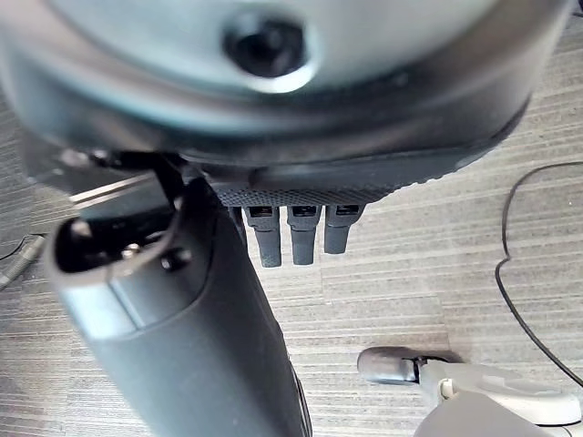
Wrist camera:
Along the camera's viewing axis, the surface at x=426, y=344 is 0.59 m out.
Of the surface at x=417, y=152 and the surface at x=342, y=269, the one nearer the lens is the surface at x=417, y=152.
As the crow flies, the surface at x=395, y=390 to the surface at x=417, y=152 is 0.68 m.
